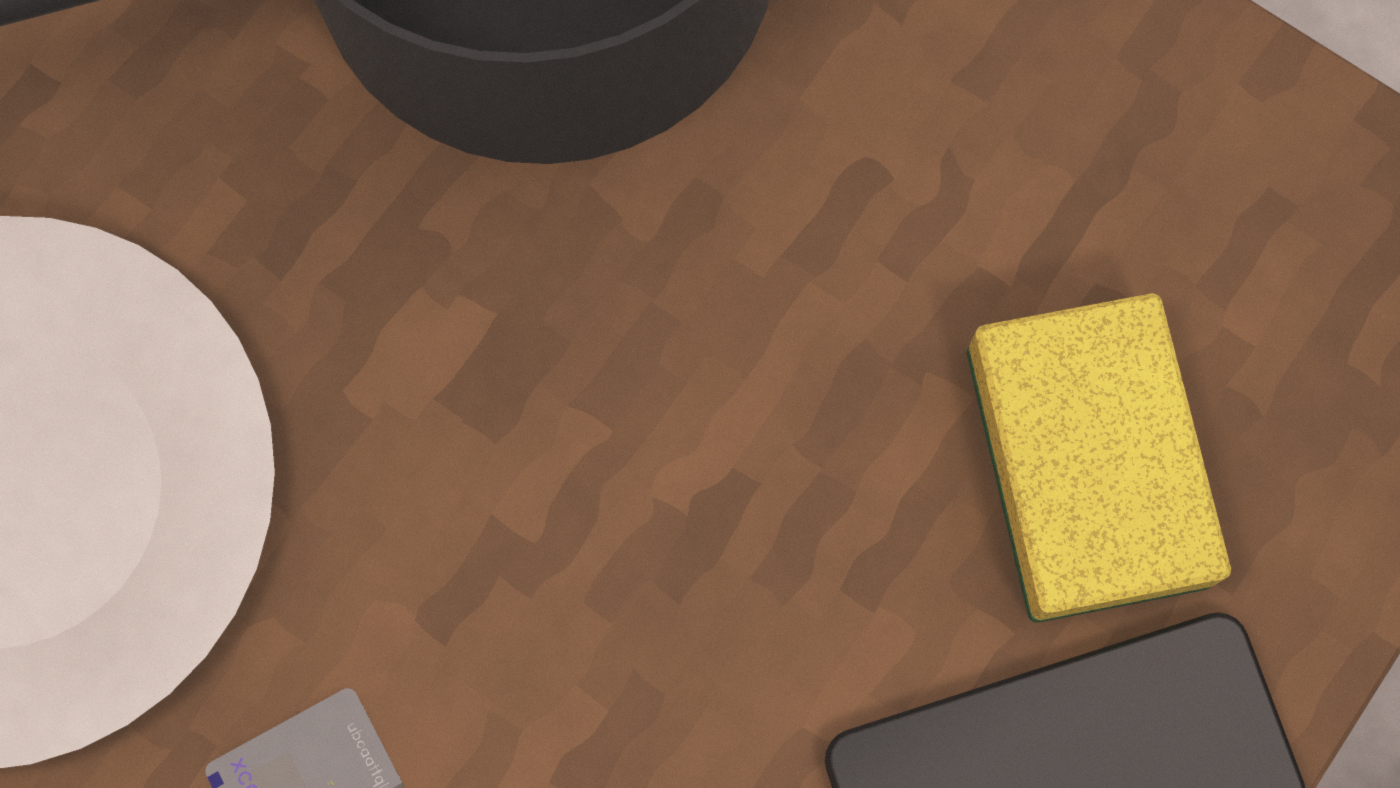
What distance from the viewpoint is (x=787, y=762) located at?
2.170 ft

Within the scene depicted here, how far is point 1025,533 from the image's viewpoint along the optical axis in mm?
653

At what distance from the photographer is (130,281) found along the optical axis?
2.250 ft

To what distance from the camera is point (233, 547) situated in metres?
0.664

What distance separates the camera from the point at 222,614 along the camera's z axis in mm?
657

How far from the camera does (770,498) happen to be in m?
0.682

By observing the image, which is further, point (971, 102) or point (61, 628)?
point (971, 102)

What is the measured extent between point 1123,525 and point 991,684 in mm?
66

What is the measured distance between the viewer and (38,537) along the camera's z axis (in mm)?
675

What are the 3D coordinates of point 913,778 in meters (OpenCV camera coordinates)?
(0.068, 0.122, 0.652)

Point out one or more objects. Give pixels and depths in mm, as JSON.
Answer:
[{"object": "sponge", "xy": [1096, 458], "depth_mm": 658}]

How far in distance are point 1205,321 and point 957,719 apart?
0.531 feet

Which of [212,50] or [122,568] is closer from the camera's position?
[122,568]

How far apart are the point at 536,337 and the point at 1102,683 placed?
0.219m

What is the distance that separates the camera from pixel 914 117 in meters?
0.714

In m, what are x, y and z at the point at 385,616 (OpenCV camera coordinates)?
(-0.103, 0.073, 0.673)

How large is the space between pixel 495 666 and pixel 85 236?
0.200 m

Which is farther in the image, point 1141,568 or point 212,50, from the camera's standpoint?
point 212,50
